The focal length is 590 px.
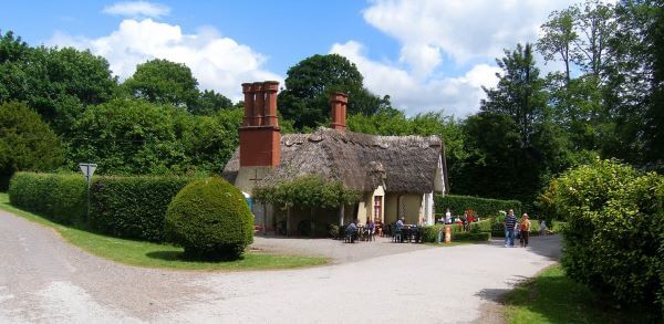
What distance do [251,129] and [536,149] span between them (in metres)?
27.4

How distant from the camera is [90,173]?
74.9 feet

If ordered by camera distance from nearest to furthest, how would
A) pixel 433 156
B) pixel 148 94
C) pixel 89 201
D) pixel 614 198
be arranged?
pixel 614 198, pixel 89 201, pixel 433 156, pixel 148 94

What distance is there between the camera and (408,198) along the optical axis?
36.2m

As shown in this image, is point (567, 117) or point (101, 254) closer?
point (101, 254)

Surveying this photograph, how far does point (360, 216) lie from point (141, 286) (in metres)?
20.2

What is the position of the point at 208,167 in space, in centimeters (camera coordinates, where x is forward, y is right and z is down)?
(4825, -1001, 45)

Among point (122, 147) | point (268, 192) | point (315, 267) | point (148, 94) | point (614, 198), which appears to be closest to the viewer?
point (614, 198)

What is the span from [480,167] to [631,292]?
44.3 metres

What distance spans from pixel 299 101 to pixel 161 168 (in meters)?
21.8

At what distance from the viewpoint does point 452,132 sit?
56.0 m

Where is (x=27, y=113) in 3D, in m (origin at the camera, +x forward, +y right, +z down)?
(41.28, -21.17, -3.38)

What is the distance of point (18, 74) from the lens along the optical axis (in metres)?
47.5

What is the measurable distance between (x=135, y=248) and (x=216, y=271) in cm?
522

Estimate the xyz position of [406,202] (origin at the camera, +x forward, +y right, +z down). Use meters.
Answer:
(36.34, 4.57, 2.50)

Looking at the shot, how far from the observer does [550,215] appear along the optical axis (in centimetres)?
4181

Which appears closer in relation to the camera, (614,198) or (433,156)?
(614,198)

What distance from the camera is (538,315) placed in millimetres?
11258

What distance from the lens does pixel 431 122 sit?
5722cm

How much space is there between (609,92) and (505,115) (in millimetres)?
23296

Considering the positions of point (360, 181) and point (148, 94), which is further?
point (148, 94)

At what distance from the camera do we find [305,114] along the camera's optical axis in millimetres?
63219

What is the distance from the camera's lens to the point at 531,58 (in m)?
50.8
